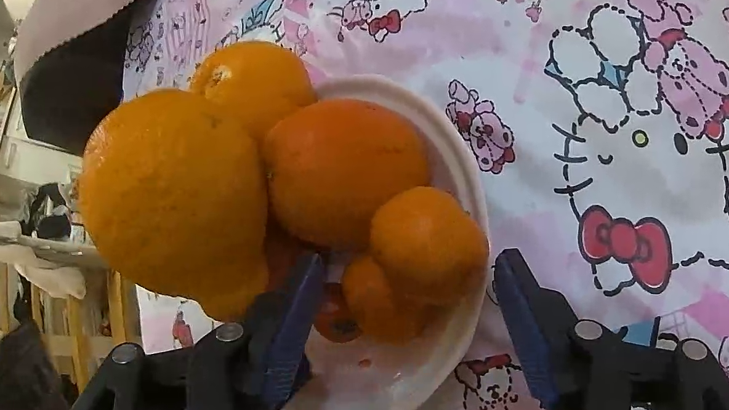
The physical width of the small mandarin located at <426, 239> comes out to 1.6 in.
The distance between the lens and the plate located at <460, 153> is 6.5 in.
The distance from the camera to the small mandarin located at <426, 239> is 4.8 in.
